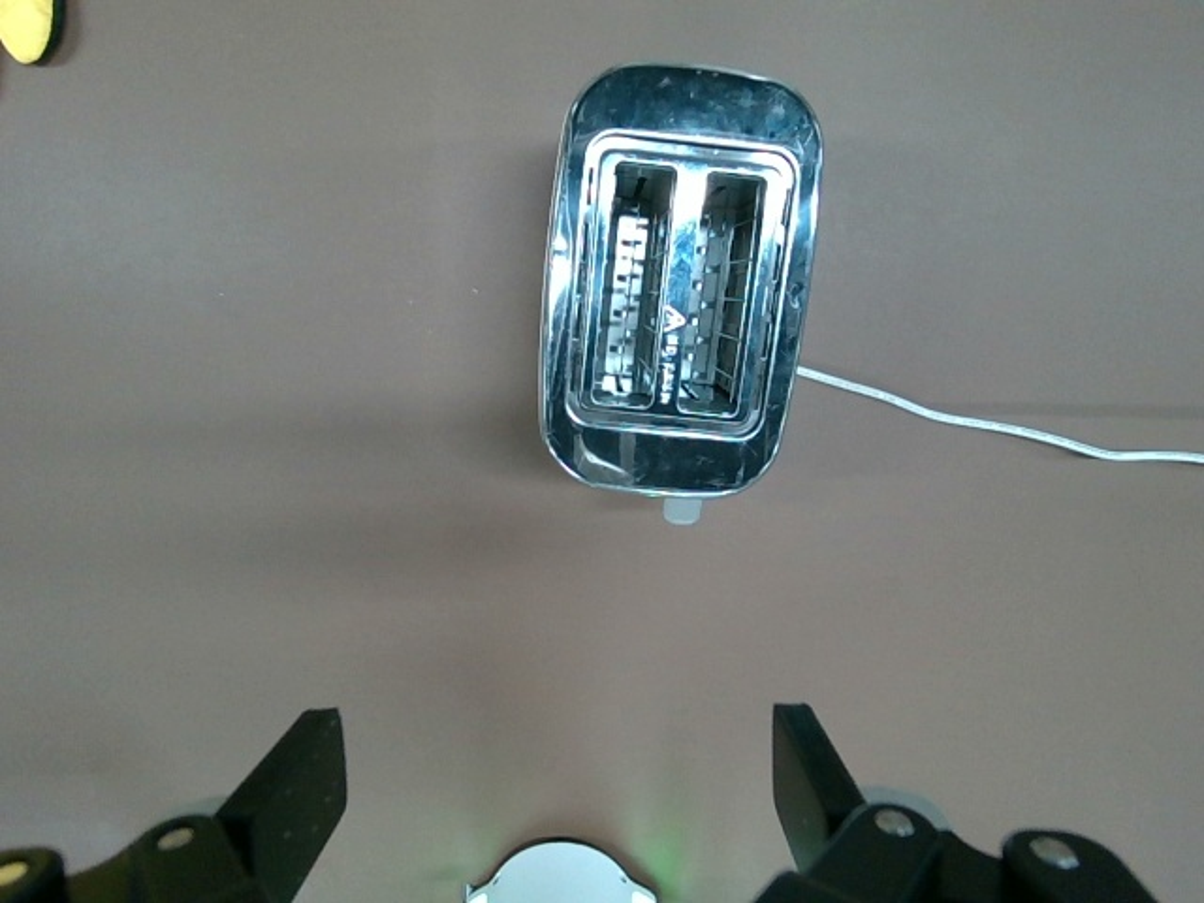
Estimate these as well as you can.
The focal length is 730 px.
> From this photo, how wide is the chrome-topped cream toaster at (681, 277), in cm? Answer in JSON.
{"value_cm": 15.5}
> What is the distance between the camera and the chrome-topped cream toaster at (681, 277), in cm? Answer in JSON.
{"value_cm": 42.5}
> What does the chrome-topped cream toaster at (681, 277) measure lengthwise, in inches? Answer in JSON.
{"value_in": 9.7}
